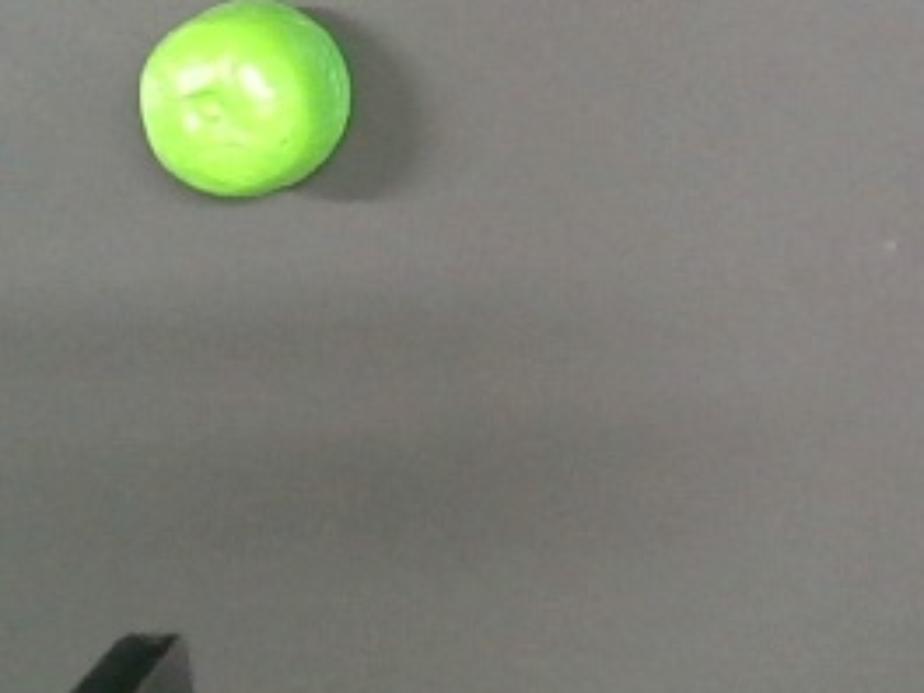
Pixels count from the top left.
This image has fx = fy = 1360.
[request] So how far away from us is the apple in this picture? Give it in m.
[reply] 0.502 m.
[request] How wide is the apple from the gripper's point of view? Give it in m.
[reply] 0.083 m.
